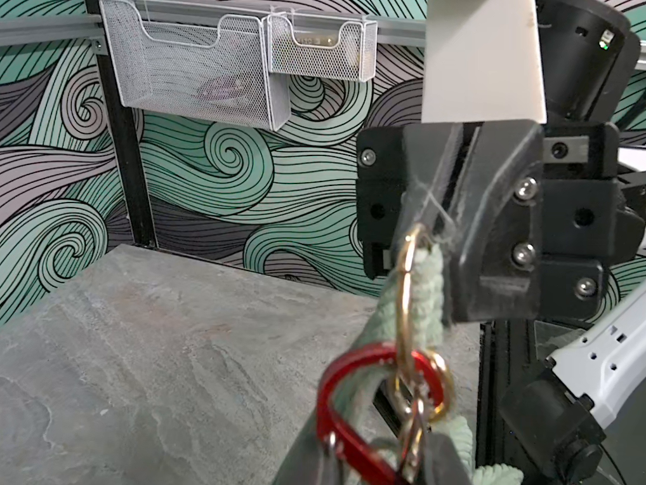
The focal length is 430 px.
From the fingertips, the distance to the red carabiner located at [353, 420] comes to 0.013 meters.
